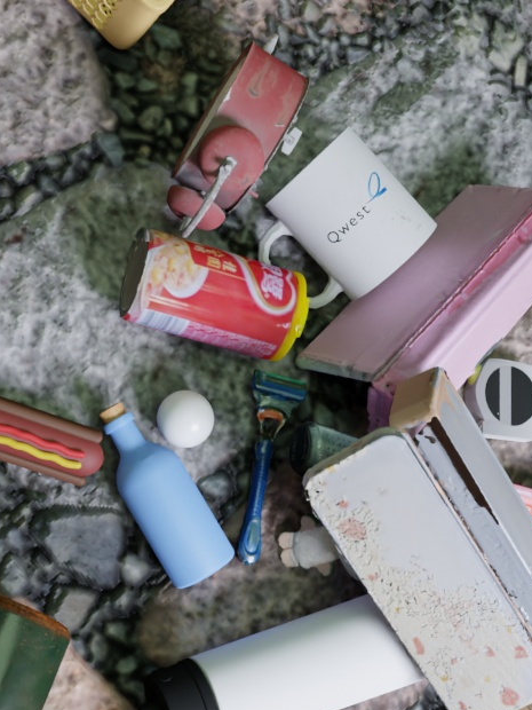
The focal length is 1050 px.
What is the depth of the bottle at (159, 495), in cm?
71.8
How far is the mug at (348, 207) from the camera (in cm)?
78.2
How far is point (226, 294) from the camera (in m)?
0.710
